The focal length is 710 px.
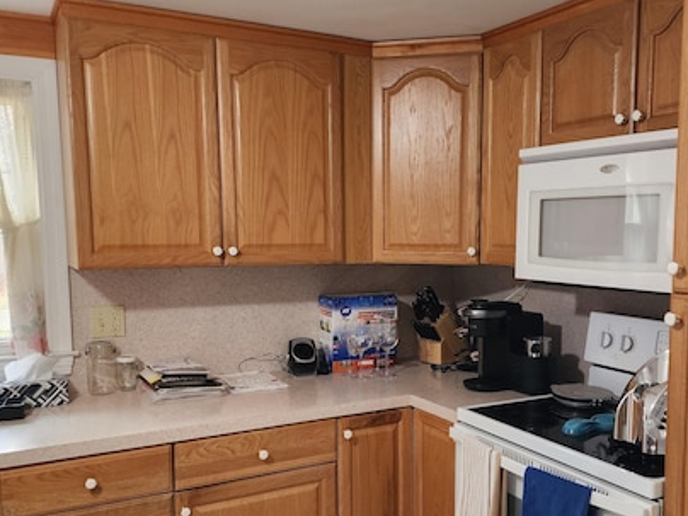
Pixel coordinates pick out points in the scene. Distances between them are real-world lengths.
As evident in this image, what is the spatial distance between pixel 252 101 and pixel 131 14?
0.44 meters

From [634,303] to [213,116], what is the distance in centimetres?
150

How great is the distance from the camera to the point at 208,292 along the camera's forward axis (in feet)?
8.91

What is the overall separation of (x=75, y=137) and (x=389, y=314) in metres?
1.27

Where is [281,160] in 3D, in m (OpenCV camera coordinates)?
(-0.21, -0.33, 2.50)

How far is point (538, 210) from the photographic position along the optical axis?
2053mm

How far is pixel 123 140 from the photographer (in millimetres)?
2281

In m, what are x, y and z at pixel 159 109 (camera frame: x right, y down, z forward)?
(-0.58, -0.46, 2.32)

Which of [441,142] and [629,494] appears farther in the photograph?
[441,142]

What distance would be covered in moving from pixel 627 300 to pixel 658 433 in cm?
77

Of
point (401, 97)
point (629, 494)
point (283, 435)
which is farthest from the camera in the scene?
point (401, 97)

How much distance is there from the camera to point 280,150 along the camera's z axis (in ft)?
8.18

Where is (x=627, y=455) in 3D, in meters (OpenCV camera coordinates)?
(0.67, 0.46, 1.59)

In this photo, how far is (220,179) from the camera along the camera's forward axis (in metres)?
2.41

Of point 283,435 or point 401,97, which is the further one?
point 401,97

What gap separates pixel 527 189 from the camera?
6.82 feet

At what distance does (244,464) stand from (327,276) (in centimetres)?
99

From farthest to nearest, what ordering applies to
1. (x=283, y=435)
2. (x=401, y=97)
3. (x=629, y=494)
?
1. (x=401, y=97)
2. (x=283, y=435)
3. (x=629, y=494)

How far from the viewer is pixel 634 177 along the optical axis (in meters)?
1.72

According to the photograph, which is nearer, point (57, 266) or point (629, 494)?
point (629, 494)

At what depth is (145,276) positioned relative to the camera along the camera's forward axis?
8.58 ft

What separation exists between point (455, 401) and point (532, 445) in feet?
1.64

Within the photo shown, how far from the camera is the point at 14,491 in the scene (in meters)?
1.86
